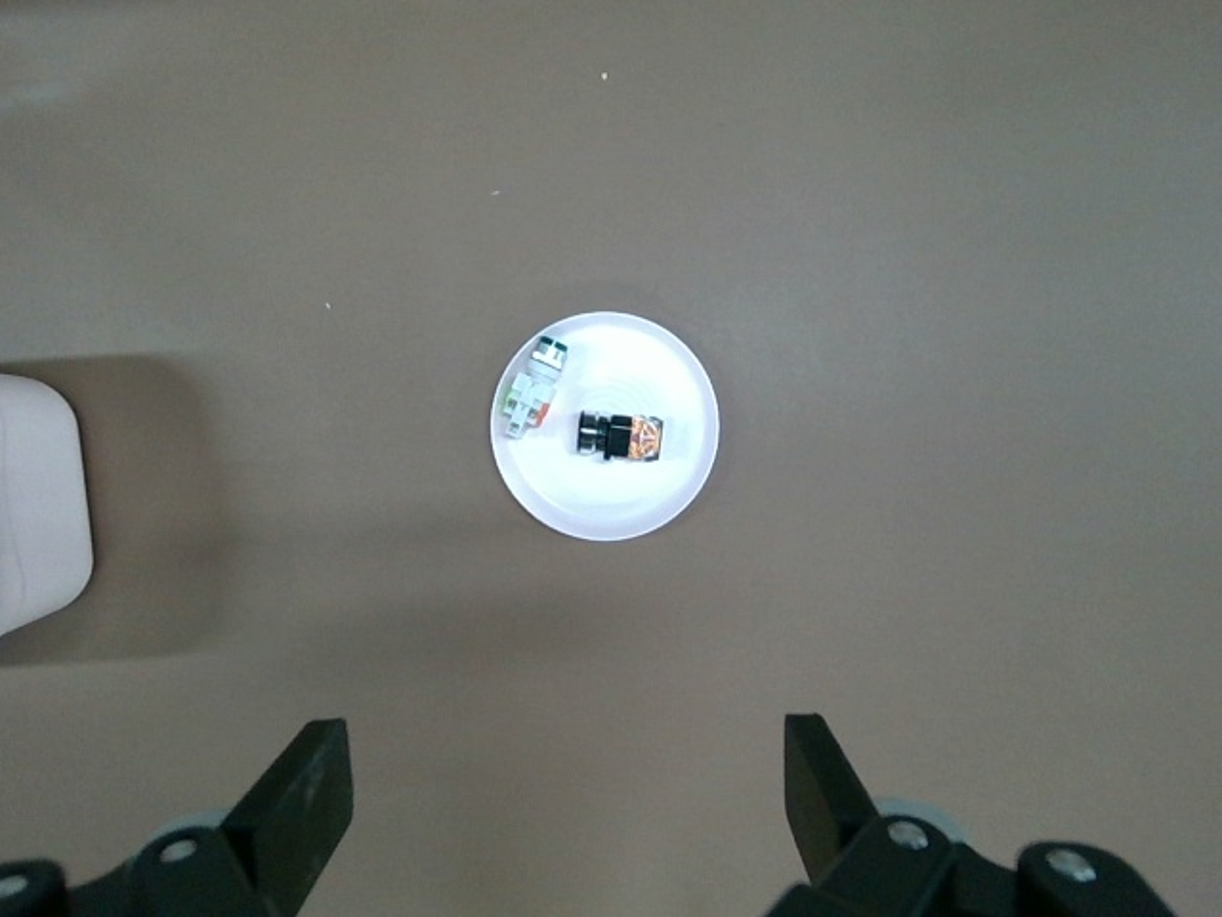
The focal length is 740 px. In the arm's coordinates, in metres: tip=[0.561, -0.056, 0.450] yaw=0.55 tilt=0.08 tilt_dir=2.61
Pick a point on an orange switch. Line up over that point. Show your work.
Orange switch: pixel (621, 436)
Going straight down, the gripper lands at: (617, 506)
Gap right in the picture ≈ 0.005 m
Gap up in the picture ≈ 0.058 m
Picture right, in the arm's axes = (cos(yaw), sin(yaw)) = (cos(0.55), sin(0.55)) = (0.853, 0.523)
Picture up, in the arm's axes = (-sin(yaw), cos(yaw)) = (-0.523, 0.853)
Move = gap right * picture right + gap up * picture up = 0.005 * (0.853, 0.523) + 0.058 * (-0.523, 0.853) = (-0.026, 0.052) m
New position = tip + move = (0.561, -0.056) + (-0.026, 0.052) = (0.535, -0.004) m
Length of the move = sqrt((-0.026)^2 + 0.052^2) = 0.058 m
Lined up already (within 0.02 m)? 0.058 >= 0.02, so no
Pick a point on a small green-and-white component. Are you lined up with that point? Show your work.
Small green-and-white component: pixel (529, 396)
Going straight down, the gripper lands at: (617, 506)
Gap right in the picture ≈ -0.065 m
Gap up in the picture ≈ 0.090 m
Picture right, in the arm's axes = (cos(yaw), sin(yaw)) = (cos(0.55), sin(0.55)) = (0.853, 0.523)
Picture up, in the arm's axes = (-sin(yaw), cos(yaw)) = (-0.523, 0.853)
Move = gap right * picture right + gap up * picture up = -0.065 * (0.853, 0.523) + 0.090 * (-0.523, 0.853) = (-0.103, 0.043) m
New position = tip + move = (0.561, -0.056) + (-0.103, 0.043) = (0.458, -0.013) m
Length of the move = sqrt((-0.103)^2 + 0.043^2) = 0.112 m
Lined up (within 0.02 m)? 0.112 >= 0.02, so no
